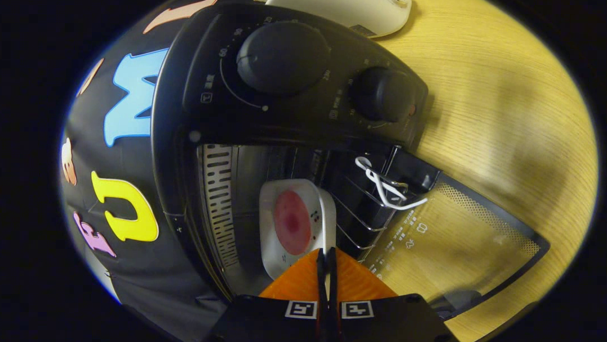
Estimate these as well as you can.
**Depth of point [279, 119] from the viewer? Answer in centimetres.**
Roughly 7.8 cm.

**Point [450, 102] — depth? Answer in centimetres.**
The depth is 11.5 cm.

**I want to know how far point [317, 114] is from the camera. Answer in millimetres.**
Depth: 85 mm.

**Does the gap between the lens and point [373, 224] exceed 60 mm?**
Yep.

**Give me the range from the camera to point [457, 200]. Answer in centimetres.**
Depth: 11.1 cm.

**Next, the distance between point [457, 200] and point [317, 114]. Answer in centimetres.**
Around 13.5 cm.

